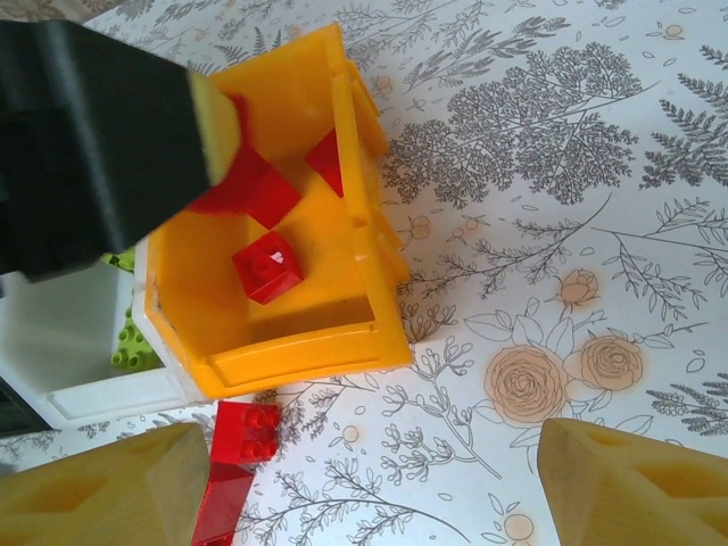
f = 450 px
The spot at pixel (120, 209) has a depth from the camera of 4.8 inches.
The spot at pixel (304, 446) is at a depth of 10.0 inches.
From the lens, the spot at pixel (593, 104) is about 10.0 inches away.
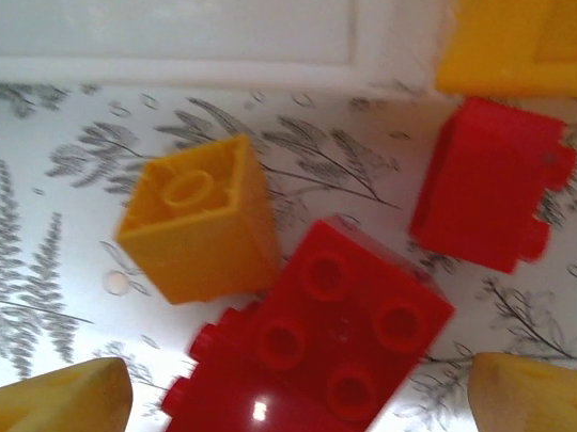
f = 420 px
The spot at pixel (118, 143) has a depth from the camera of 5.2 inches.
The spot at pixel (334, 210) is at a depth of 4.7 inches.
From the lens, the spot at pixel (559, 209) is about 4.2 inches away.
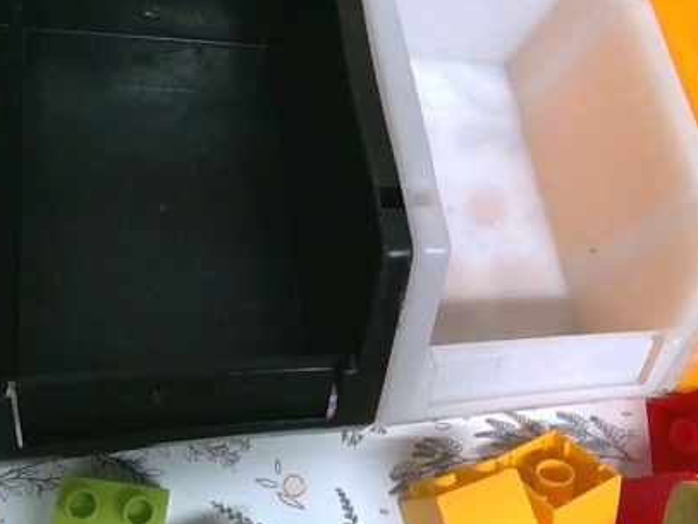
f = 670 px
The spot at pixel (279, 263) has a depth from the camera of 10.0 inches.
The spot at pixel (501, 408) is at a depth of 9.3 inches.
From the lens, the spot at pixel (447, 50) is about 12.5 inches away.
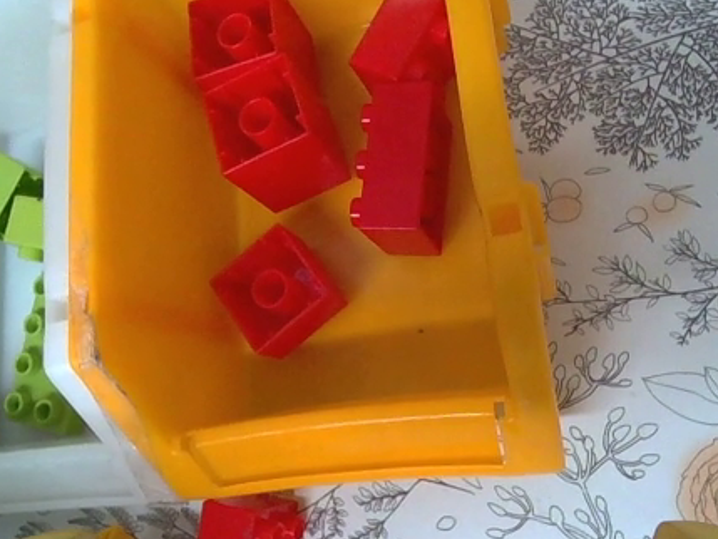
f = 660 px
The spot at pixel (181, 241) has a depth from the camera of 8.5 inches.
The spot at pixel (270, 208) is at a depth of 9.2 inches.
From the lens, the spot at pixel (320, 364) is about 9.0 inches away.
